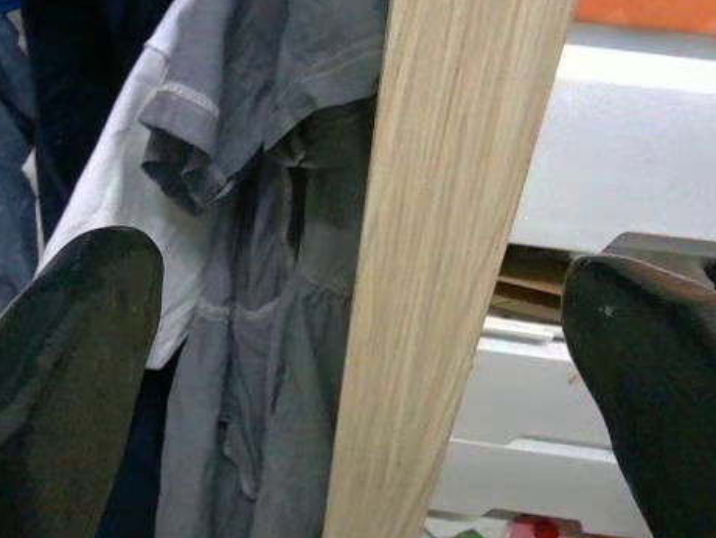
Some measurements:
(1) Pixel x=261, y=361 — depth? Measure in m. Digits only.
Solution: 0.47
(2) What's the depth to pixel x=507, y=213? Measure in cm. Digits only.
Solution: 20
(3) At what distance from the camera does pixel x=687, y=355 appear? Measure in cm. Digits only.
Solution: 7
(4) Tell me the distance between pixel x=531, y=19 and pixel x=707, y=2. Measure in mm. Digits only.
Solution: 317
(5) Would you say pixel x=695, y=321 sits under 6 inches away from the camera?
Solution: Yes.
